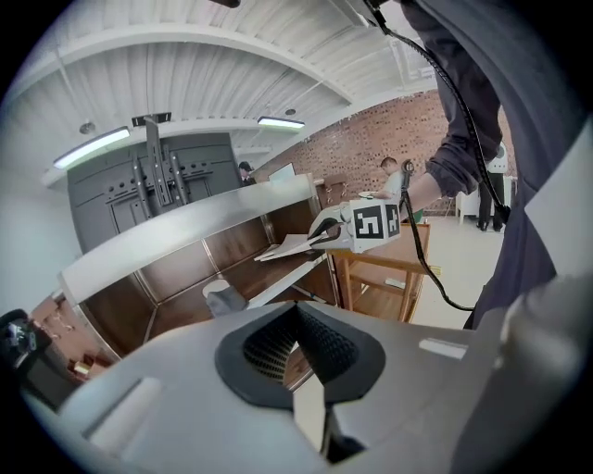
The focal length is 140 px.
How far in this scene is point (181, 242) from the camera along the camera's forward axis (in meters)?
0.236

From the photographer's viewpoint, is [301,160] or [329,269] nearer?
[329,269]

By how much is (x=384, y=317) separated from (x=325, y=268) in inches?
16.84

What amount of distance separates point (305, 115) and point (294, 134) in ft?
3.105

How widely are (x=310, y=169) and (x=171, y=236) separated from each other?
13.664 ft

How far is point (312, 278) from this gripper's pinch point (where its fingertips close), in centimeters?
58.4

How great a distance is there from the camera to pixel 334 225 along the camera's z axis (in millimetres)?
309

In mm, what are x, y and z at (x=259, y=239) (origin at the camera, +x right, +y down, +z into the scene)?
(-218, 22, 799)

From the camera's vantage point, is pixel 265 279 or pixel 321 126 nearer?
pixel 265 279

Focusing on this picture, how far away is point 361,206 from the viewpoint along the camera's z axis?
0.214m

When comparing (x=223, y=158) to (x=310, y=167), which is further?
(x=310, y=167)

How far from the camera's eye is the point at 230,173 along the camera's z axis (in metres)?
0.931

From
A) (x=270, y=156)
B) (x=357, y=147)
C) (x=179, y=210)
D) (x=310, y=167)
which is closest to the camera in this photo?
(x=179, y=210)

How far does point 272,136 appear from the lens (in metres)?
3.779

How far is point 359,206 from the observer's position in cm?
21.9

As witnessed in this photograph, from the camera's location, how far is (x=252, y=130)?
10.156ft

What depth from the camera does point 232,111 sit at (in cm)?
205.3

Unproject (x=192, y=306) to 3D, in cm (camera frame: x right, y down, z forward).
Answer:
(-40.0, 27.3, 42.5)

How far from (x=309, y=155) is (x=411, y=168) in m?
2.954

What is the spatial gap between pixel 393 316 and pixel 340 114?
395.7 cm

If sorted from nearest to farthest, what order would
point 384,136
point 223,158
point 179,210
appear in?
point 179,210, point 223,158, point 384,136

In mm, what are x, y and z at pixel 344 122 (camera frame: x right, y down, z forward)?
(1111, -2688, 2698)

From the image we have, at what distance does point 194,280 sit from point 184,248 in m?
0.164

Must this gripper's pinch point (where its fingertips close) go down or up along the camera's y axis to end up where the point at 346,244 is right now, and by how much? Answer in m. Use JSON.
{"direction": "up", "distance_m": 0.034}

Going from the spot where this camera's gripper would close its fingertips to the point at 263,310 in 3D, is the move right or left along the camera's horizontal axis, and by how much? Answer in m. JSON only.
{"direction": "left", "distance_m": 0.032}

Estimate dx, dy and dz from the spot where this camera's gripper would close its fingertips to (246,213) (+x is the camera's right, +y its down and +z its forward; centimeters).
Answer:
(-12.9, -10.6, 20.7)

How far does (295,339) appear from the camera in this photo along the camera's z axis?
3.96 inches
